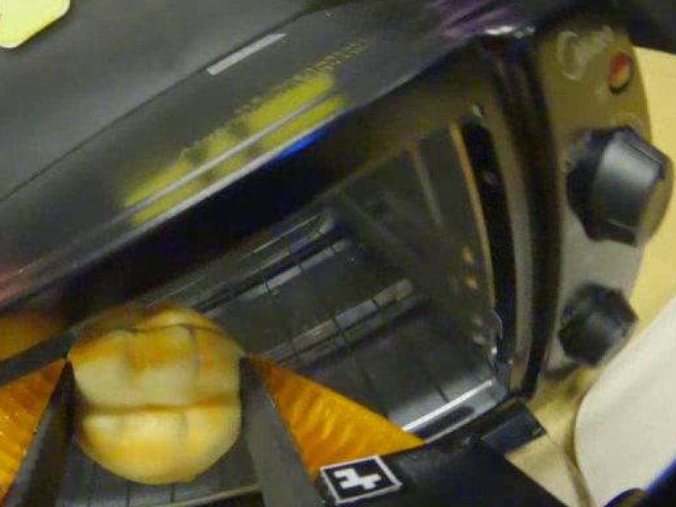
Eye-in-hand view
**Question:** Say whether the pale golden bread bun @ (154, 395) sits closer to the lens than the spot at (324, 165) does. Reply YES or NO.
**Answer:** NO

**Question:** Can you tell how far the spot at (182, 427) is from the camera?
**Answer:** The camera is separated from the spot at (182, 427) by 11 centimeters.

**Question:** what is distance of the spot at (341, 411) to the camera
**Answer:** In camera coordinates, the spot at (341, 411) has a depth of 12 centimeters.

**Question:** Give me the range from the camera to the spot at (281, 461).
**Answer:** Relative to the camera, the spot at (281, 461) sits at a depth of 9 centimeters.

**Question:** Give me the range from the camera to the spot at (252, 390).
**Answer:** The camera is separated from the spot at (252, 390) by 12 centimeters.

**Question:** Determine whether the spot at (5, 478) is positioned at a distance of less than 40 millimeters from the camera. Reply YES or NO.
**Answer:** NO

